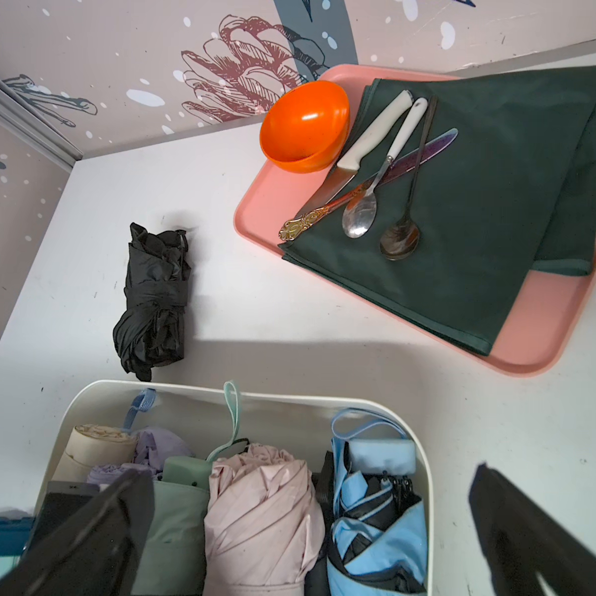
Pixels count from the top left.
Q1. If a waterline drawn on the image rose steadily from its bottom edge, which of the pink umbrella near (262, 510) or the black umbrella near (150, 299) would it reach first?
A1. The pink umbrella.

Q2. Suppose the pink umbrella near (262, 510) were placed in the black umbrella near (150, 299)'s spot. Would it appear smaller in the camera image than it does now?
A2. Yes.

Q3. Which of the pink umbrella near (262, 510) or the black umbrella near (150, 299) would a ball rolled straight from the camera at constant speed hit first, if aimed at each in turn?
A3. The pink umbrella.

